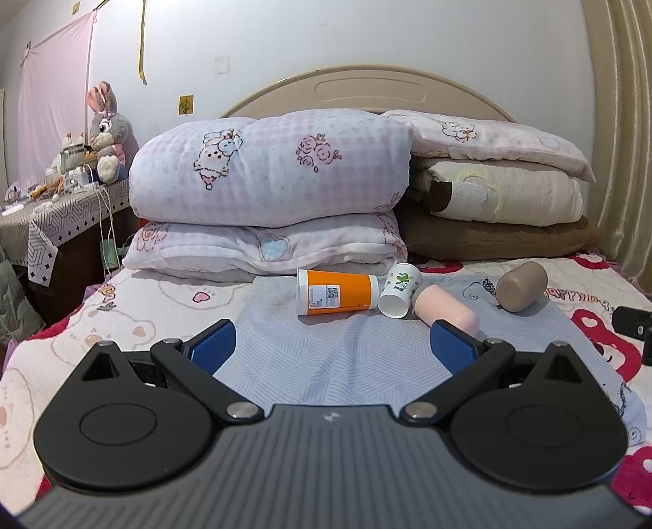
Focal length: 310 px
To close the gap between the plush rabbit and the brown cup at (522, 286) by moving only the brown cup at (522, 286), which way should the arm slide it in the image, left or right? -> Left
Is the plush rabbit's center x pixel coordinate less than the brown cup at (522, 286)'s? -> Yes
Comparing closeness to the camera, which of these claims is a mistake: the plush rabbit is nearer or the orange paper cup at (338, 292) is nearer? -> The plush rabbit is nearer
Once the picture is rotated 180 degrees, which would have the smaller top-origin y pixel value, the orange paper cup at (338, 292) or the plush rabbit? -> The orange paper cup
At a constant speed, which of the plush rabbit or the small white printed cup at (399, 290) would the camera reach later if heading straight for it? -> The plush rabbit
